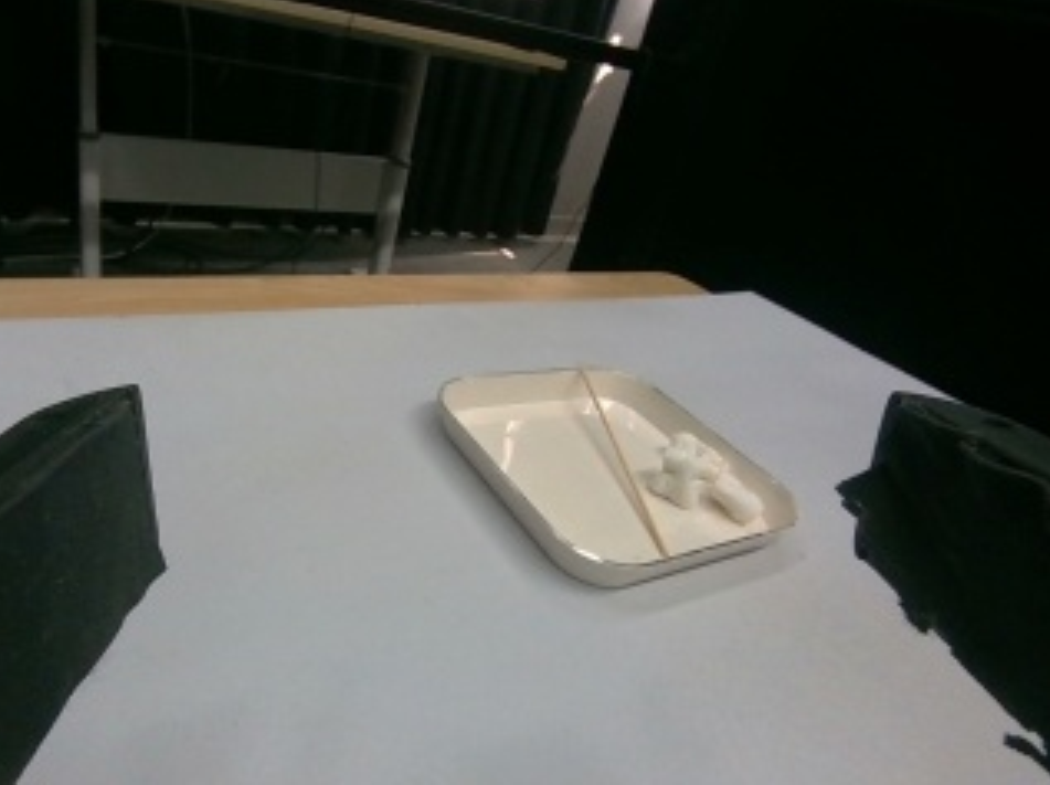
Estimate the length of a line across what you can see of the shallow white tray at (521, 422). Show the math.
Actual size ≈ 15.6 cm
Edge pixels: (477, 375), (713, 558)
Size in the image = √((713 − 477)² + (558 − 375)²) = 299 px
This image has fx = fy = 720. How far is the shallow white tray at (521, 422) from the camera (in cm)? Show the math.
Depth = focal length × actual size / size in the image = 720 × 15.6 / 299 = 37.6 cm
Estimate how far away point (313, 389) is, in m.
0.388
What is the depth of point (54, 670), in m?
0.070
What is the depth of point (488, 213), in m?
2.594
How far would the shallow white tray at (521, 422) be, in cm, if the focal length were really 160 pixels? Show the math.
Depth = focal length × actual size / size in the image = 160 × 15.6 / 299 = 8.3 cm
